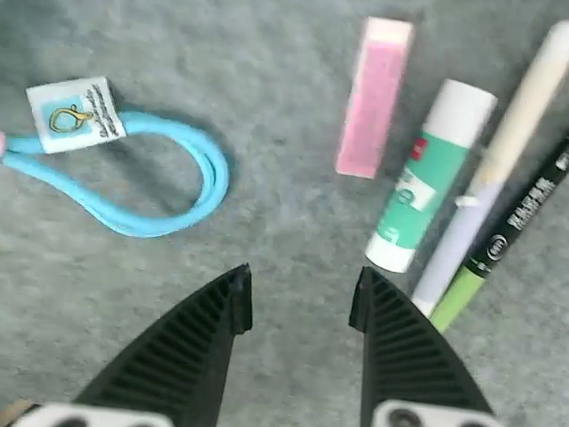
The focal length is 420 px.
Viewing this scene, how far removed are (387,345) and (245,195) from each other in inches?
4.39

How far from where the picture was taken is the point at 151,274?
206 mm

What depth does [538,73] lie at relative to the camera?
0.558 feet

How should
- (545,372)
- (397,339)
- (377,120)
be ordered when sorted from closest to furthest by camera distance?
(397,339) → (377,120) → (545,372)

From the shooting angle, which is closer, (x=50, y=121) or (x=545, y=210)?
(x=50, y=121)

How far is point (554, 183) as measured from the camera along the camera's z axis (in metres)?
0.19

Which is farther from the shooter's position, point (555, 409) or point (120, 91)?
point (555, 409)

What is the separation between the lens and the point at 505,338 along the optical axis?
225 millimetres

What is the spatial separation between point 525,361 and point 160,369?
21.7cm

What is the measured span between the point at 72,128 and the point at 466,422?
0.17m

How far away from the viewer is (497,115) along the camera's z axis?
18.2cm

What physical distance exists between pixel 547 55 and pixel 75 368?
265 millimetres

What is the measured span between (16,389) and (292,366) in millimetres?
150

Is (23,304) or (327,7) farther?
(23,304)

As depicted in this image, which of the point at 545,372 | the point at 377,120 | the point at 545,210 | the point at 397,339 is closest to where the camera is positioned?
the point at 397,339

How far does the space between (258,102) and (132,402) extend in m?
0.13

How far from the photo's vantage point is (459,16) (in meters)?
0.17

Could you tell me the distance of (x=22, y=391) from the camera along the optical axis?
231 mm

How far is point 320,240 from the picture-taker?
0.20 m

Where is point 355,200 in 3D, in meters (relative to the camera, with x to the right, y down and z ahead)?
(0.033, -0.006, 0.195)

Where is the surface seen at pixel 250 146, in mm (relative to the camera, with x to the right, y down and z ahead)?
(-15, -29, 185)

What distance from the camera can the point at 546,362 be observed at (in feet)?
0.76

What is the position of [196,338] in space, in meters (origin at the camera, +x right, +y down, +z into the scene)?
(-0.021, 0.029, 0.100)
